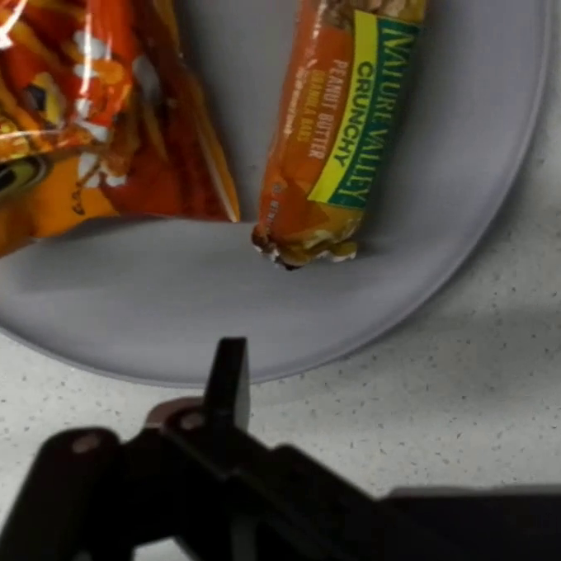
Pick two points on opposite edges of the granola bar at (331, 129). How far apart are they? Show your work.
True span: about 4.1 cm
Endpoints: (278, 118), (389, 141)
Span in pixels = sqrt((389 - 278)^2 + (141 - 118)^2) = 113 px
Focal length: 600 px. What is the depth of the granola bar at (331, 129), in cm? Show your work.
Distance from the camera = focal length * true span / span in pixels = 600 * 4.1 / 113 = 21.8 cm
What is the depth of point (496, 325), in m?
0.279
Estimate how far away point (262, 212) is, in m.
0.233
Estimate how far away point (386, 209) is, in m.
0.252
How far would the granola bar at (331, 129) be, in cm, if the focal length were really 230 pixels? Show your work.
Distance from the camera = focal length * true span / span in pixels = 230 * 4.1 / 113 = 8.3 cm
